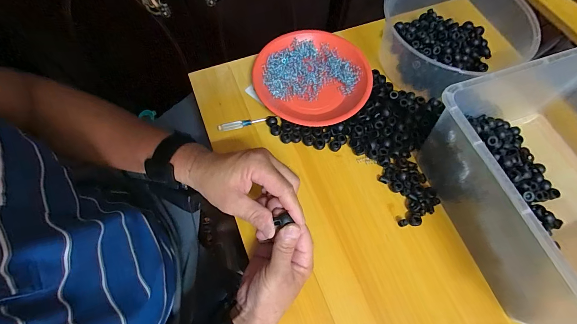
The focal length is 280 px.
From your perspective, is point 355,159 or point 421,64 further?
point 421,64

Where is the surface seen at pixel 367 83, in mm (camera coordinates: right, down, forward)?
(132, -131, 471)

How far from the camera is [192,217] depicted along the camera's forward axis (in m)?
0.518

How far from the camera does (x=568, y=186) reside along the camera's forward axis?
434 millimetres

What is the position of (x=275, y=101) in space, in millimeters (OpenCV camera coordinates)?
(-22, -101, 470)

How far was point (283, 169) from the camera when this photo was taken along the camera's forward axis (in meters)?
0.320

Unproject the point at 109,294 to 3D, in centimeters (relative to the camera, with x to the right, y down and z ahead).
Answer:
(-17.1, 12.7, 26.8)

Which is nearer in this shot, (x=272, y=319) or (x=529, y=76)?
(x=272, y=319)

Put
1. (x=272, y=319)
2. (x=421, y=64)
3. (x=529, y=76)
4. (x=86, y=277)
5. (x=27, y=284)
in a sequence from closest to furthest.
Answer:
(x=27, y=284), (x=86, y=277), (x=272, y=319), (x=529, y=76), (x=421, y=64)

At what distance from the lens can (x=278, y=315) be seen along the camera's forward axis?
30.8 centimetres

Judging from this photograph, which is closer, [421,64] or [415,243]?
[415,243]

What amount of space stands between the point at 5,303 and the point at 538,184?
1.936ft

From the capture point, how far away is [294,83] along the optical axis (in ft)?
1.599

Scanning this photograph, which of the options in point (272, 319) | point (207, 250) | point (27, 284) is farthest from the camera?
point (207, 250)

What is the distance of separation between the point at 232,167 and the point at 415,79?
1.212ft

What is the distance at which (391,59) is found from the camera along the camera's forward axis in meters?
0.528

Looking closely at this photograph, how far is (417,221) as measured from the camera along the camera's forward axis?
39.7cm

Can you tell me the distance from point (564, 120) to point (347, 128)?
1.167ft

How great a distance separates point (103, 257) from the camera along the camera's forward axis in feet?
0.893

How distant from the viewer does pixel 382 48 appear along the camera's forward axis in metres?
0.531

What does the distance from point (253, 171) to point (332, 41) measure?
0.328m

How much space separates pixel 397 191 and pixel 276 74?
0.272 metres

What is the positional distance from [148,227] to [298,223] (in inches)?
7.70
